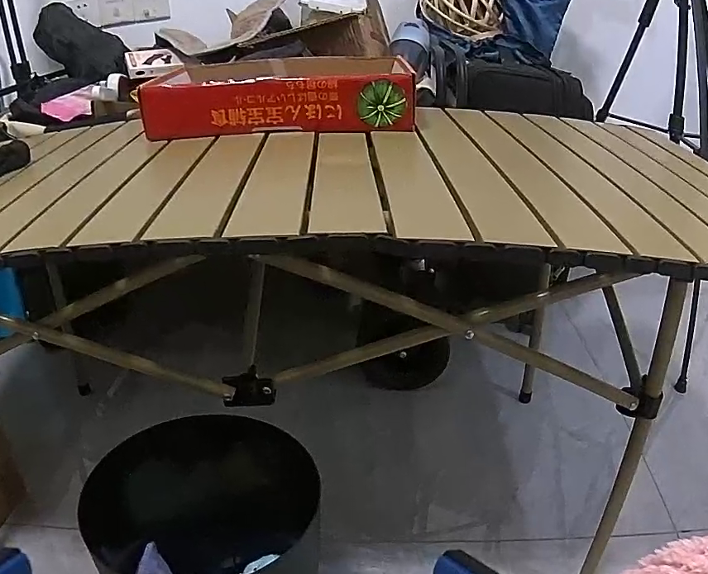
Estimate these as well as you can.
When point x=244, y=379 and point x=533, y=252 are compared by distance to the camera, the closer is point x=533, y=252.
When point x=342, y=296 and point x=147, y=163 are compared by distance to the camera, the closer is point x=147, y=163.
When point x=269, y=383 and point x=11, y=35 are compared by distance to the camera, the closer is point x=269, y=383.
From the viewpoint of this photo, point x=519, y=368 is 46 inches away.
